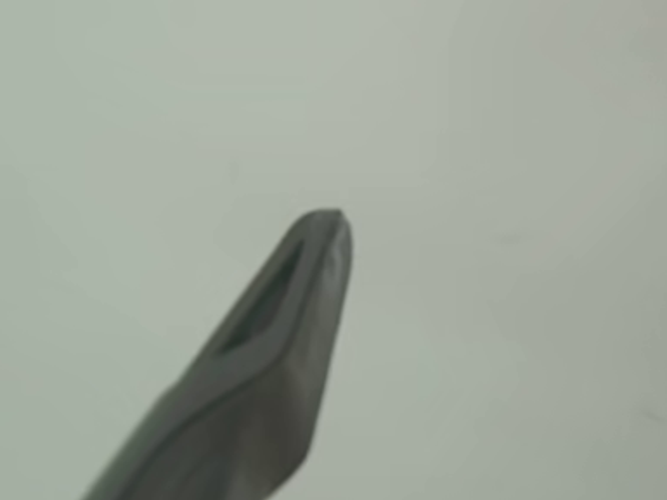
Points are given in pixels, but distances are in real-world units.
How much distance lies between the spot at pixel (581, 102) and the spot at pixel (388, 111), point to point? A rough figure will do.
16 cm.
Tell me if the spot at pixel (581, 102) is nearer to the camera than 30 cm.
No.
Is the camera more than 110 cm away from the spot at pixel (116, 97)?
No.
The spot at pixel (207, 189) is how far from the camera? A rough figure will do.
74 cm.
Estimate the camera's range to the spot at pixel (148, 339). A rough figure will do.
83 cm.
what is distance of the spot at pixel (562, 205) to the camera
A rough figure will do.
71 cm.
